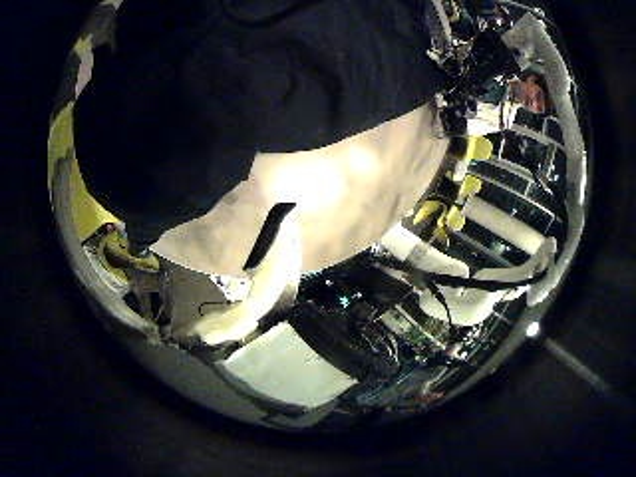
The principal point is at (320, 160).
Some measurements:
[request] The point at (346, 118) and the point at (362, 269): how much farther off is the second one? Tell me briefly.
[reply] Close to 10.2 inches.
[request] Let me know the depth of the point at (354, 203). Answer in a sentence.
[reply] It's 10.0 inches away.
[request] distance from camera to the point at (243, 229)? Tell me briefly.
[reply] Close to 6.8 inches.
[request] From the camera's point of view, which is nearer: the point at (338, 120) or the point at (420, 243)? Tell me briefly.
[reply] Should be the point at (338, 120).
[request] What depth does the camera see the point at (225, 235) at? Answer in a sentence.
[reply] The point at (225, 235) sits about 6.4 inches away.
